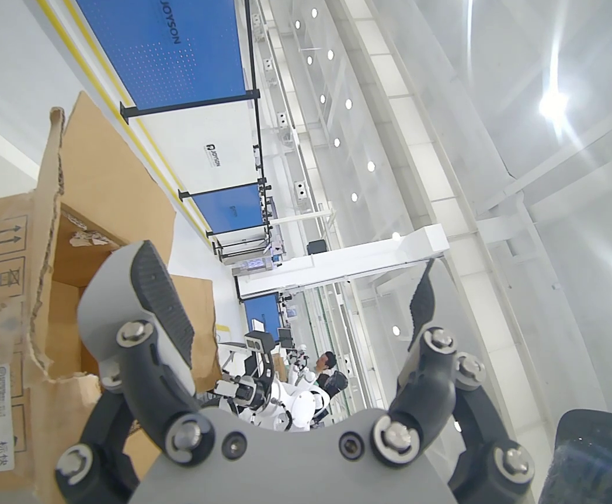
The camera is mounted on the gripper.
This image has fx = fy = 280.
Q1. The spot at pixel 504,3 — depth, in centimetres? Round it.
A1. Roughly 375 centimetres

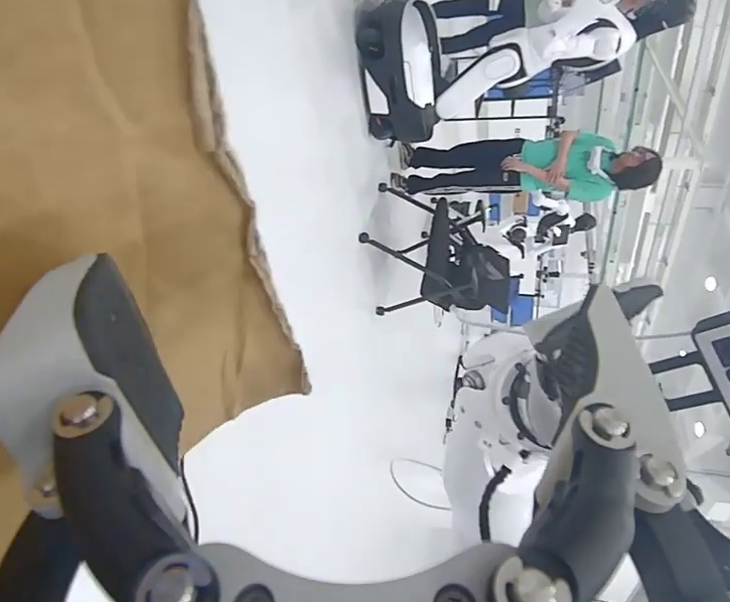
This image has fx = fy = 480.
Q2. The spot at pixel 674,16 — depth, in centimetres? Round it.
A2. Roughly 206 centimetres

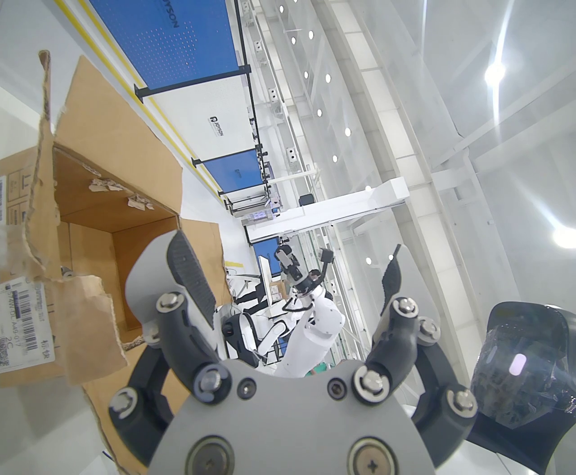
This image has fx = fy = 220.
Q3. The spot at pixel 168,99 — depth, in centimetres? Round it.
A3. Roughly 221 centimetres

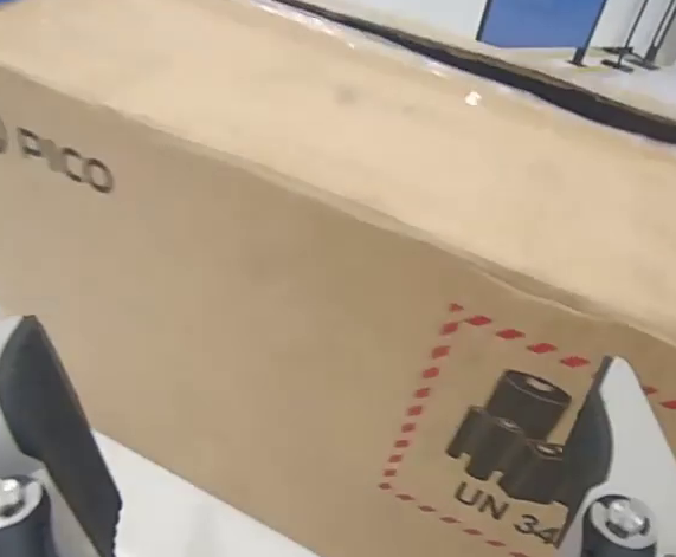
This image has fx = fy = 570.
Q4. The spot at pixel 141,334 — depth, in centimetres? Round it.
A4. Roughly 20 centimetres

